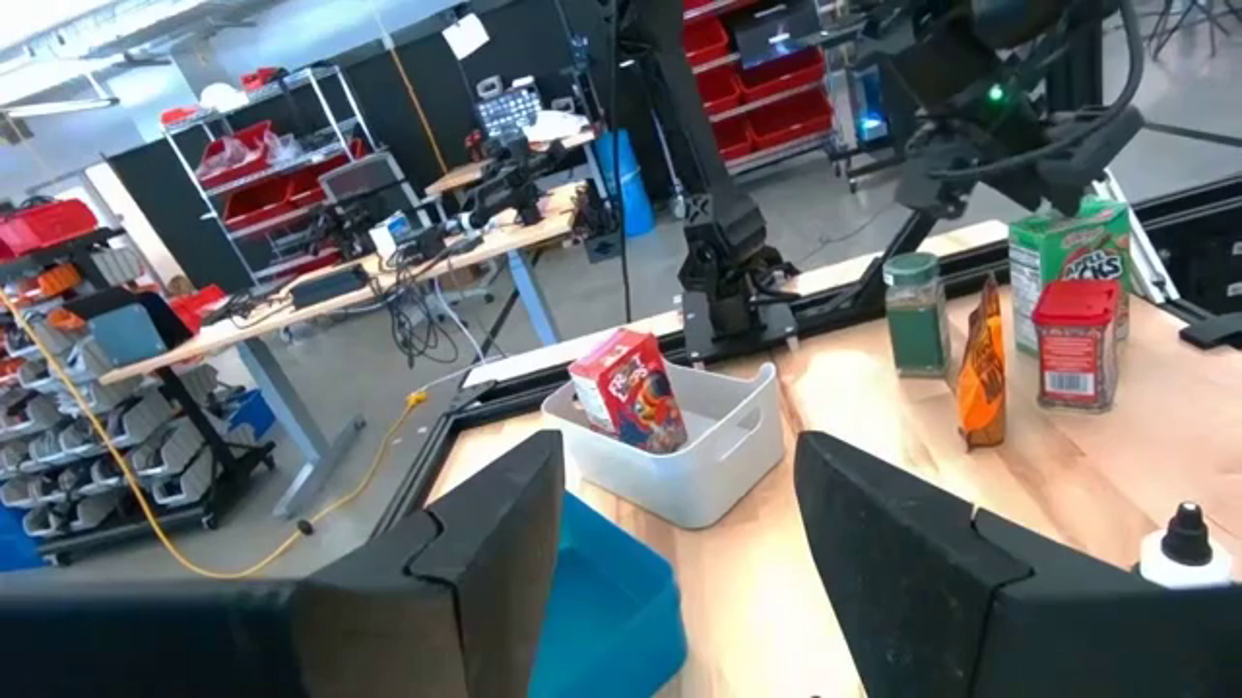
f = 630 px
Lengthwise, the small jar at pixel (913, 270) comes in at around 113 millimetres.
